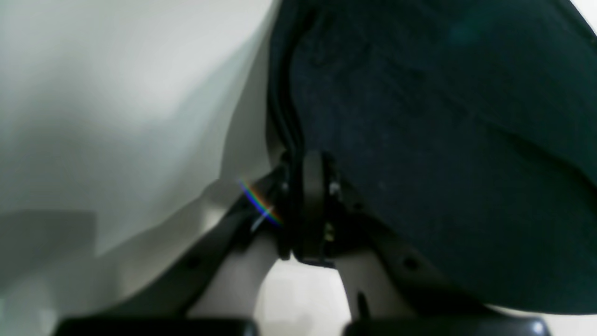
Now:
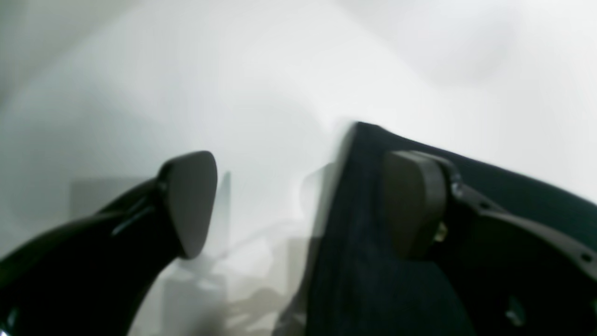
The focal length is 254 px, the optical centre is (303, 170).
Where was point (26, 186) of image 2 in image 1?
out of view
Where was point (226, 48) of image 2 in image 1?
out of view
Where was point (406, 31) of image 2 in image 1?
out of view
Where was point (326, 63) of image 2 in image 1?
out of view
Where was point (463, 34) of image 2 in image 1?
out of view
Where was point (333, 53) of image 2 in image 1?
out of view
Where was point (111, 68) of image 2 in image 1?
out of view
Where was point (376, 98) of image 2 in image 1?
out of view
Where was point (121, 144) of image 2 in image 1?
out of view
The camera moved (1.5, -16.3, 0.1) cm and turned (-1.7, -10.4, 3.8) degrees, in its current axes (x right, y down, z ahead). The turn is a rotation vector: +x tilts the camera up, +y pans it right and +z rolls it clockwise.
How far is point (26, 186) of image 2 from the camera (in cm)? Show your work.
In image 1: out of view, so can't triangulate
Depth by eye ≈ 14.1 cm
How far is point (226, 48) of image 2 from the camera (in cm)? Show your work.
In image 1: out of view, so can't triangulate
Depth by eye ≈ 15.1 cm
